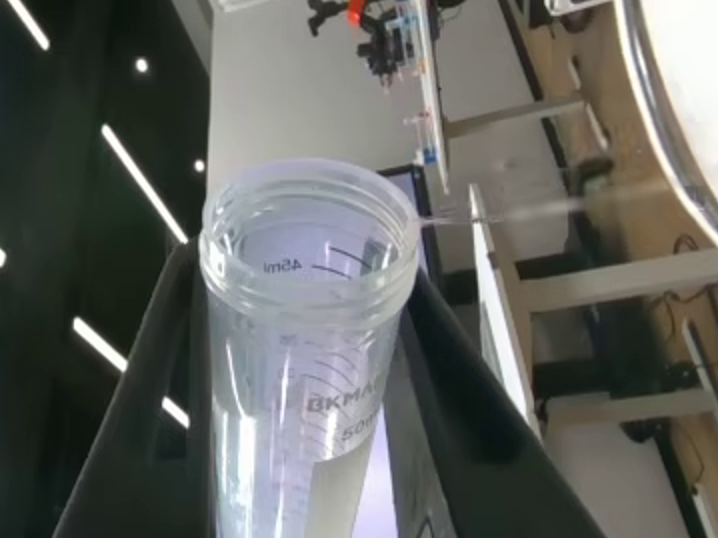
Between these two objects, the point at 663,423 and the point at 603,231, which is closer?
the point at 663,423

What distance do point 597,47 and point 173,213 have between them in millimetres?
4971

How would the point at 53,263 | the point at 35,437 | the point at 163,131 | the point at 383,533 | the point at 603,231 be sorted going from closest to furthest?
the point at 383,533, the point at 603,231, the point at 35,437, the point at 53,263, the point at 163,131

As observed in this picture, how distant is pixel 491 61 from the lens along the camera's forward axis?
4479 mm

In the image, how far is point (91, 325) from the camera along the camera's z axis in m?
5.426

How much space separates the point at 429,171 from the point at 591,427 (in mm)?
1564

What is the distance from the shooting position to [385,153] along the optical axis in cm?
403.5

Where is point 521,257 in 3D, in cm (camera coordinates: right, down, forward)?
(84.3, -6.1, 369.3)

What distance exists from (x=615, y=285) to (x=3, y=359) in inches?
172.12

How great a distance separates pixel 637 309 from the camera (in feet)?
9.854

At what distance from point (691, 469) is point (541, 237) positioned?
1360 mm

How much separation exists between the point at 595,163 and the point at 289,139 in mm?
2013

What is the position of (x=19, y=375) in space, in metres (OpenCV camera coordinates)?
(-2.600, 0.815, 4.562)

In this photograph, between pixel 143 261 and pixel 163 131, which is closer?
pixel 143 261

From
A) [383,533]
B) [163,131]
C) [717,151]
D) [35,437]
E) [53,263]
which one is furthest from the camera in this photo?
[163,131]

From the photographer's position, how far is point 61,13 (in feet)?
18.819

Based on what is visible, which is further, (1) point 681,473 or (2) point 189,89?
(2) point 189,89

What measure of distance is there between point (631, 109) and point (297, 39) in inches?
110.62

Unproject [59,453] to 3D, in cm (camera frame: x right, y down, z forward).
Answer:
(-240.1, 148.5, 481.4)

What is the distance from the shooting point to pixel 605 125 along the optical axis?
3081 mm

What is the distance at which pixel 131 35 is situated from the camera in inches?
263.10

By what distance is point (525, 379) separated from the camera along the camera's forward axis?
4.668 feet

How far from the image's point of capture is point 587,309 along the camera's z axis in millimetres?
3184
